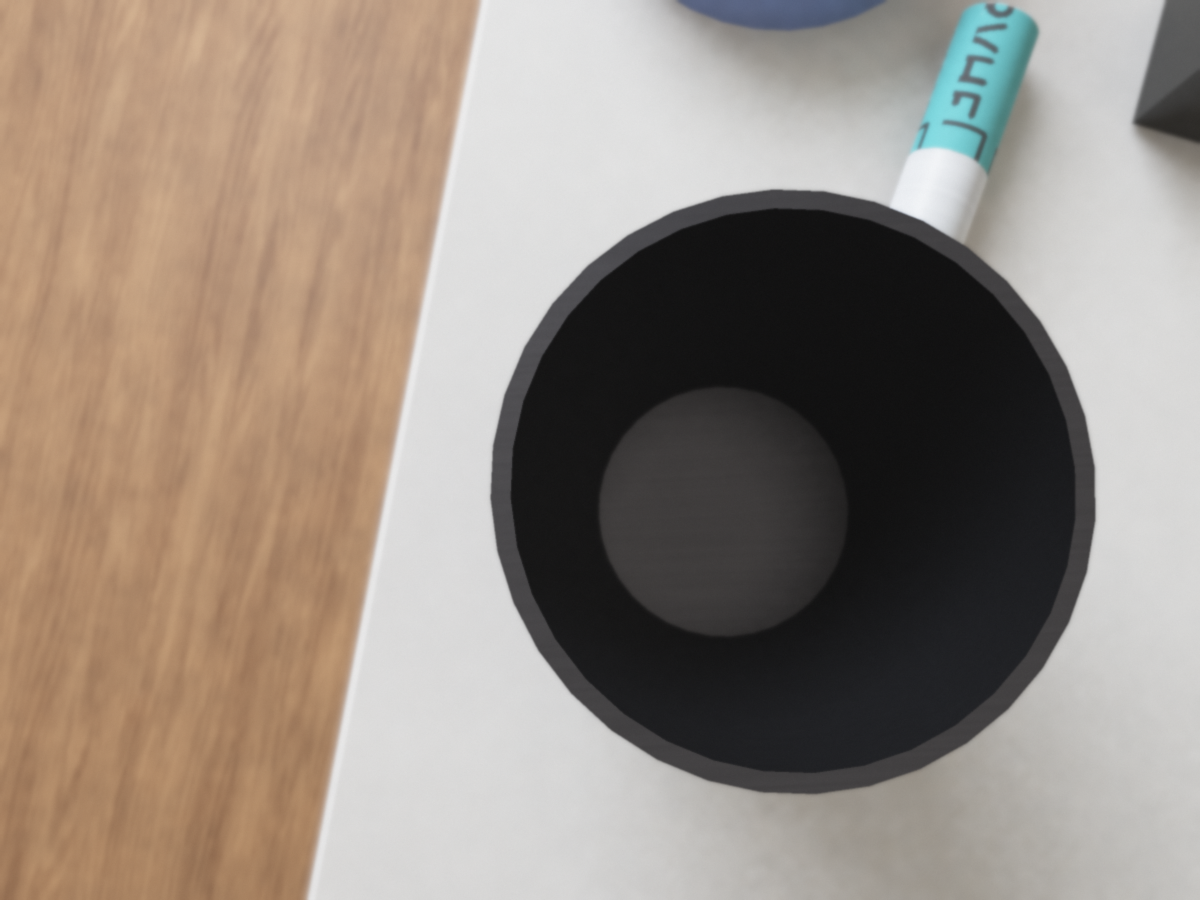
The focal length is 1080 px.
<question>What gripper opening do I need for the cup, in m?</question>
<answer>Approximately 0.09 metres.</answer>
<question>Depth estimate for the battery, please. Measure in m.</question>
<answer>Roughly 0.24 metres from the viewpoint.</answer>
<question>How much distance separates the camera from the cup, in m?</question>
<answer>Roughly 0.25 metres.</answer>
